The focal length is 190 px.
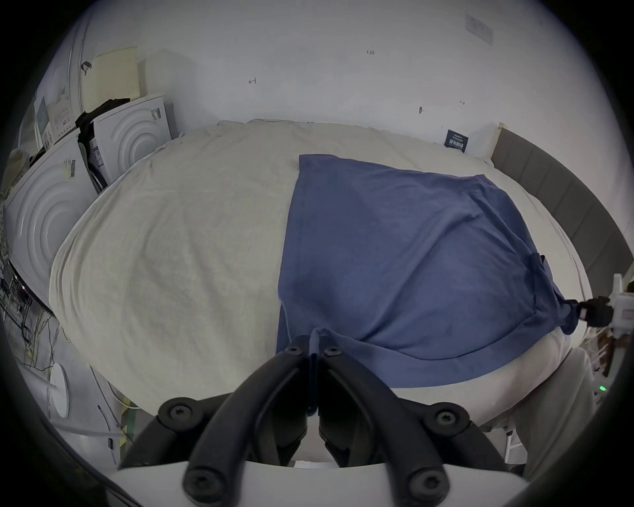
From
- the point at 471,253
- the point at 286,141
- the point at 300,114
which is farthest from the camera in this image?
the point at 300,114

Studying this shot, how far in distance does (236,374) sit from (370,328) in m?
0.129

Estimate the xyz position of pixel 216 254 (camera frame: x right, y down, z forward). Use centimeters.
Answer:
(-12.7, 0.0, 21.7)

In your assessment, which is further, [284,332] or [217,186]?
[217,186]

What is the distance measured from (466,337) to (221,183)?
1.545 ft

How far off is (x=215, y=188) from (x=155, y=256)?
6.92 inches

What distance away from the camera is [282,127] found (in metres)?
0.669

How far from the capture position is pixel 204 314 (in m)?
0.166

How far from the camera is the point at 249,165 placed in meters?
0.385

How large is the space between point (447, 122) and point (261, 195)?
126.0 centimetres

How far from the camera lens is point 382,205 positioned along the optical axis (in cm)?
29.9

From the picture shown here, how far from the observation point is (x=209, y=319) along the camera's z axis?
0.163m

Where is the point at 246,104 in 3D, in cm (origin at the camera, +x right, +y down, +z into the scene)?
(-42.4, -90.2, 84.3)

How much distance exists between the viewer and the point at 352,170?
0.376 meters

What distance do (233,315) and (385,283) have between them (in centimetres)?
16.5

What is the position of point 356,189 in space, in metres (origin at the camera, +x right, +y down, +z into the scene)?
(0.071, -0.118, 0.324)

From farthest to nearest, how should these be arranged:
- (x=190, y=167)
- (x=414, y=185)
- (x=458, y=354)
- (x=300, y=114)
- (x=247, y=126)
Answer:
(x=300, y=114) → (x=247, y=126) → (x=190, y=167) → (x=414, y=185) → (x=458, y=354)

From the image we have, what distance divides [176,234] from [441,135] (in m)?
1.387

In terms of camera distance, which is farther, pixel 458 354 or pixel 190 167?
pixel 190 167

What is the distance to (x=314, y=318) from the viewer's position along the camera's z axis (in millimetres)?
168

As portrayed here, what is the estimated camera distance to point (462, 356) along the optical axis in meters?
0.143

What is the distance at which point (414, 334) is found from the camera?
162 millimetres
